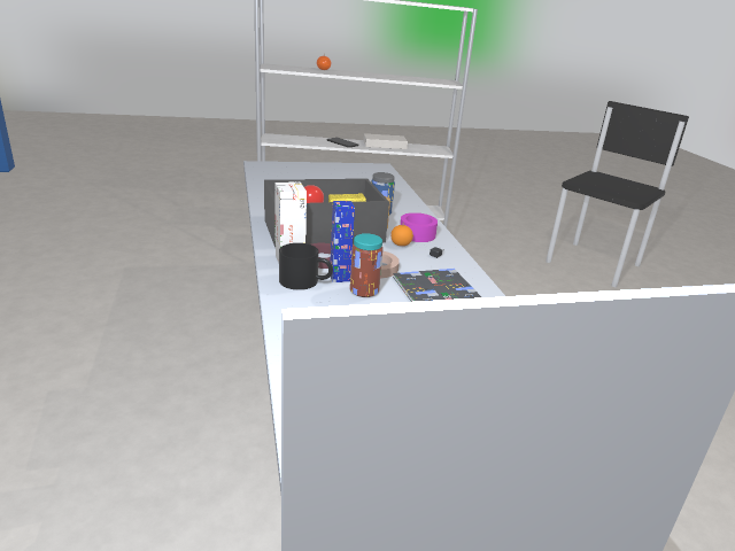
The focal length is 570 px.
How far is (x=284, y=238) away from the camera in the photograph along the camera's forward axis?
1.352 meters

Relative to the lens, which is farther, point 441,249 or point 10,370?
point 10,370

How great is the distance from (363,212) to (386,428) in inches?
37.46

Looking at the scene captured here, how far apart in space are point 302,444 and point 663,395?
0.452m

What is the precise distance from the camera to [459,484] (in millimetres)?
681

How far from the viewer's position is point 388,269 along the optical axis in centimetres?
136.8

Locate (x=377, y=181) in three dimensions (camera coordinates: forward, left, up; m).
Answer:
(1.696, -0.029, 0.280)

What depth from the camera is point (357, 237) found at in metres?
1.251

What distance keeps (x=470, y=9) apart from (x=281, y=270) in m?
1.600

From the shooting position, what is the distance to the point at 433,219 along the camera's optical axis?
1.616 meters

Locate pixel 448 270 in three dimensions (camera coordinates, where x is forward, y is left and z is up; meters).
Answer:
(1.414, -0.203, 0.013)

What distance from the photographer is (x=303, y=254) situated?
134.5 centimetres

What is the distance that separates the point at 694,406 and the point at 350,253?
78.6 centimetres

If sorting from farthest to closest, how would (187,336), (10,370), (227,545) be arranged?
(187,336) > (10,370) > (227,545)

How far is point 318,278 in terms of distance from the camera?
1309 mm

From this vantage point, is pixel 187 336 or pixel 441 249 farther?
pixel 187 336

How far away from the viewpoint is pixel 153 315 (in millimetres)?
2370
